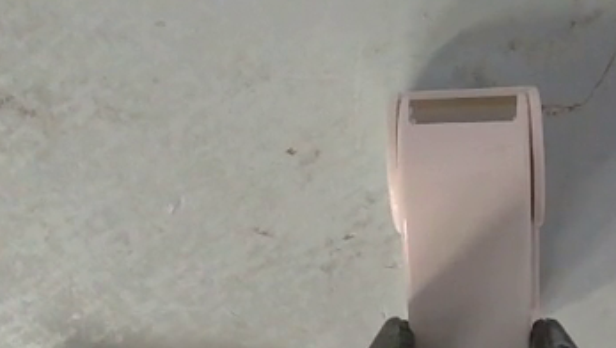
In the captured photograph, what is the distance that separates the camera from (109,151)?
165 mm

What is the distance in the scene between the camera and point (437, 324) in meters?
0.13

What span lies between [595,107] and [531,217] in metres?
0.03

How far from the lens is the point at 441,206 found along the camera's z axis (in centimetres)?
12.6

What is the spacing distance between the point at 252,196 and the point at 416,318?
48 millimetres

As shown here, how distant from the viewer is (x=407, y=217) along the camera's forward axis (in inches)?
5.07

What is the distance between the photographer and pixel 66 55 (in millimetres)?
158

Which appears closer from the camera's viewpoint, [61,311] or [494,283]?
[494,283]

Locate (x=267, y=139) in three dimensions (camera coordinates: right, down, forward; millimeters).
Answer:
(-7, -7, 158)

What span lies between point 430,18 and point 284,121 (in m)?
0.04

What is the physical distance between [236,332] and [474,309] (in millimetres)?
68

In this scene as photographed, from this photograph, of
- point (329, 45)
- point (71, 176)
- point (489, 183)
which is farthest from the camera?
point (71, 176)

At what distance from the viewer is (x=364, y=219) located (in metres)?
0.16

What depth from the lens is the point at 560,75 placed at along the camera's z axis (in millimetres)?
143

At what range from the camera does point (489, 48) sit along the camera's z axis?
143 millimetres

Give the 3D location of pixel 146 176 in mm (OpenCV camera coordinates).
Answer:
(-32, 1, 166)

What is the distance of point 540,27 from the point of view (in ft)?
0.46

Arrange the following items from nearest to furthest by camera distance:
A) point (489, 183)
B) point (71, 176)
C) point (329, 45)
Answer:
point (489, 183)
point (329, 45)
point (71, 176)

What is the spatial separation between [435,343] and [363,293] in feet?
0.12

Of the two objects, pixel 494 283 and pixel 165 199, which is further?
pixel 165 199

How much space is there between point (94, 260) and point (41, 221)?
1.3 centimetres

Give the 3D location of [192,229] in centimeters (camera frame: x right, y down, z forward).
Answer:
(-2.3, 1.2, 17.0)

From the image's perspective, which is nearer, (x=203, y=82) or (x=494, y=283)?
(x=494, y=283)
